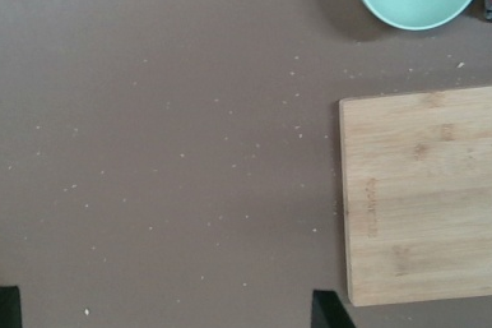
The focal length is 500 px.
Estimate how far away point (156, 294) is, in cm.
57.5
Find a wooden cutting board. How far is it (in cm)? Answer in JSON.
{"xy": [453, 195], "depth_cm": 53.3}
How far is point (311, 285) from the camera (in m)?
0.569
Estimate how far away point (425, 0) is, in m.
0.489
